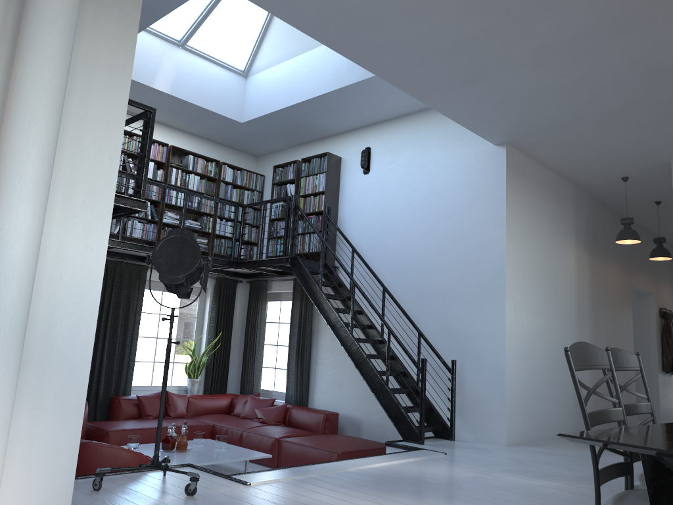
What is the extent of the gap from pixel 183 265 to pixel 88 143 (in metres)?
0.94

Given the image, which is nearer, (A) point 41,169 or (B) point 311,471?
(A) point 41,169

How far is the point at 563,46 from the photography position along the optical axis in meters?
4.58

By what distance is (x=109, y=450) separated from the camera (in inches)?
151

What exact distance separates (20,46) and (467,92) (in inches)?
153

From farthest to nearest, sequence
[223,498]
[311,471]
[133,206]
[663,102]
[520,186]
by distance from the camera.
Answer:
[520,186] → [663,102] → [133,206] → [311,471] → [223,498]

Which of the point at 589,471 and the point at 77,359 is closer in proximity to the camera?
the point at 77,359

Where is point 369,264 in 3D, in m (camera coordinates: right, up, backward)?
(0.44, -0.47, -7.78)

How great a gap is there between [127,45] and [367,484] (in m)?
3.14

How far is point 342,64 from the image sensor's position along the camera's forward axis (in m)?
7.20

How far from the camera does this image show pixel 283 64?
8.04 meters

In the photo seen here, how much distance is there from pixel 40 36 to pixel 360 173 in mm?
5767

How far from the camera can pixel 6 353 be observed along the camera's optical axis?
97.1 inches

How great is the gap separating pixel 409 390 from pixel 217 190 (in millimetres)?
4388

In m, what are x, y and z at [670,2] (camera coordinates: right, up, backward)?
(2.27, 1.54, -3.96)

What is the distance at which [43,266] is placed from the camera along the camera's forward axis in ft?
9.48

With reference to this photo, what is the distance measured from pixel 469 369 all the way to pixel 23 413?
4805 millimetres

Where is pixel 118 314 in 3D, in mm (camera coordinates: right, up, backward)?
(-2918, -1145, -7800)

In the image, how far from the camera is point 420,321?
23.1 ft

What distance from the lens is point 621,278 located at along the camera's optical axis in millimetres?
9160

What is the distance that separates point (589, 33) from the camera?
4.38 meters

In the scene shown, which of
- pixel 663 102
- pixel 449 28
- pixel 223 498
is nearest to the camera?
pixel 223 498

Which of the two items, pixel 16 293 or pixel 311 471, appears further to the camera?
pixel 311 471
